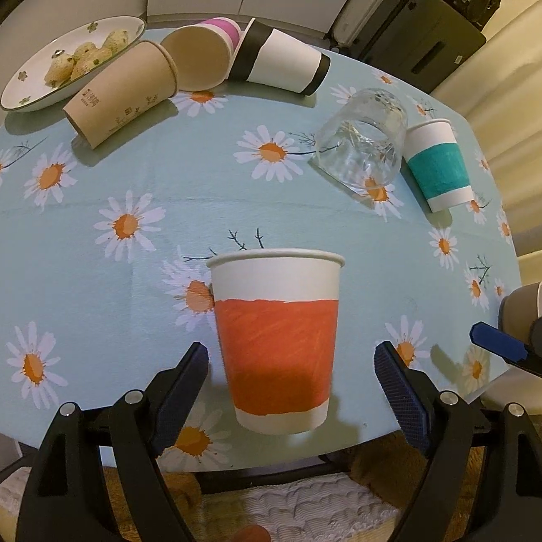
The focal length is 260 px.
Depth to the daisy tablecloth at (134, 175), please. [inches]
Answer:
Its depth is about 6.3 inches.
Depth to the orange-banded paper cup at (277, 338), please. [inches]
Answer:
Its depth is about 4.4 inches.
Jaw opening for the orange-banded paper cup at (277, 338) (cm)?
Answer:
About 6.0 centimeters.
